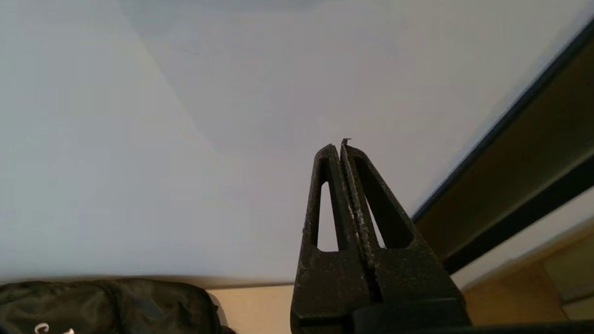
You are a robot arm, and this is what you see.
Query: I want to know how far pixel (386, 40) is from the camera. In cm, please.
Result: 28.9 cm
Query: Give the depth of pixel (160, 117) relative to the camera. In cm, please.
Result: 34.2 cm
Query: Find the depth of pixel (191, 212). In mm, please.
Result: 508 mm
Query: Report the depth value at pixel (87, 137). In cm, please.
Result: 35.4 cm
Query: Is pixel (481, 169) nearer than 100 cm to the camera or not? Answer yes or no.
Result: Yes
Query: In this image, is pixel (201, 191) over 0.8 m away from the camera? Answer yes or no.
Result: No
